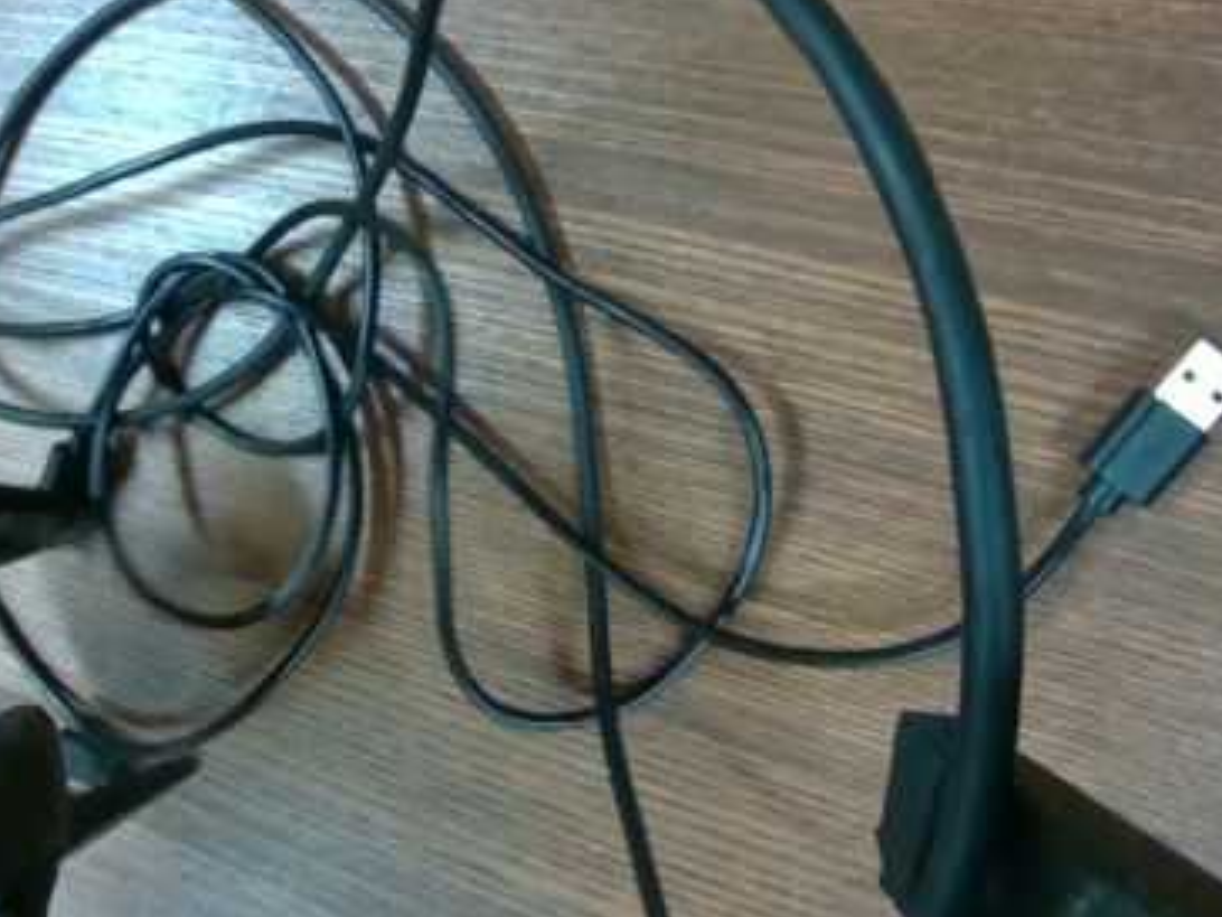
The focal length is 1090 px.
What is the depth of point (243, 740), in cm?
25.9
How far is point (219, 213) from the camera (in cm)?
26.0
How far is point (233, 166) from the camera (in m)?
0.26
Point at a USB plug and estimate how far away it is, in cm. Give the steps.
Pixel: (1149, 441)
Edges: (1125, 401), (1189, 456)
Size in pixels = √((1189 − 1125)² + (456 − 401)²) = 84 px
Real size ≈ 1.4 cm
Depth = focal length × real size / size in pixels = 1090 × 1.4 / 84 = 18.2 cm
